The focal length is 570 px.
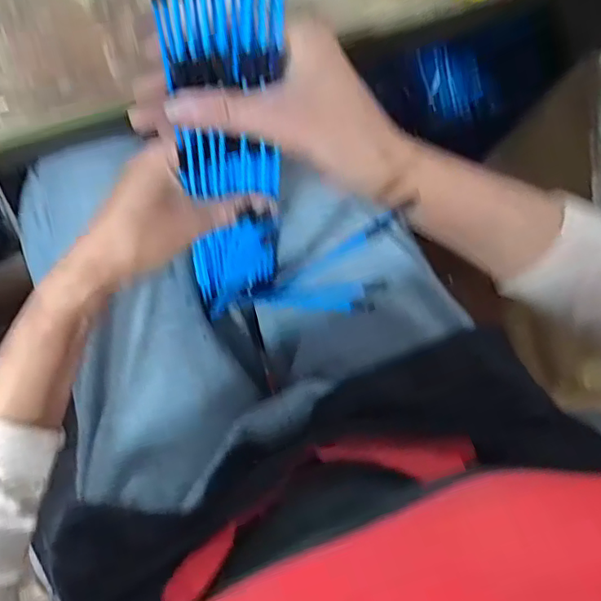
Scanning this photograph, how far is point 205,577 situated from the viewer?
1.244ft

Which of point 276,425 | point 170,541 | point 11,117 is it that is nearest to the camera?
point 11,117

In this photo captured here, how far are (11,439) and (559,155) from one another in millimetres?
510

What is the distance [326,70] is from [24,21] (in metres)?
0.22

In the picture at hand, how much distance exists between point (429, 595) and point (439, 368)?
0.28 m

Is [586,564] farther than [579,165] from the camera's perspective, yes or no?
No

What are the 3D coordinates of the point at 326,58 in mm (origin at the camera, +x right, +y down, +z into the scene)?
(13, -125, 293)

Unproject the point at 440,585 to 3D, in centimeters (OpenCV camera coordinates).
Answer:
(5.1, 10.4, 21.5)

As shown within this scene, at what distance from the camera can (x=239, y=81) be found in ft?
0.96

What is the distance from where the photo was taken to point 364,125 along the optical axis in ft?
0.96

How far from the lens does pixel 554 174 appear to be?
54.6cm

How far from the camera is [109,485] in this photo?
0.40 m

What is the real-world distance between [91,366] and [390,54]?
2.460 ft

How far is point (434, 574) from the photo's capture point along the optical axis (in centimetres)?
22.0

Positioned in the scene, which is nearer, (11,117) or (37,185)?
(11,117)

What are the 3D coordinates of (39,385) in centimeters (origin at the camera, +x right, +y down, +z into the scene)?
(-14.1, 4.6, 29.9)

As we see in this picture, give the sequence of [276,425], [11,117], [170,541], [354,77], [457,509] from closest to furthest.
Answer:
[457,509] < [354,77] < [11,117] < [170,541] < [276,425]

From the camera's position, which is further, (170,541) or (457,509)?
(170,541)

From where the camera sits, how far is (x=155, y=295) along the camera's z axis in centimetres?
41.7

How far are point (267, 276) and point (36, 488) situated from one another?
8.84 inches

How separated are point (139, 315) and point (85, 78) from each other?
165 mm

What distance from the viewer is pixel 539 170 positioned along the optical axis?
563 mm

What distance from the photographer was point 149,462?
0.41 metres
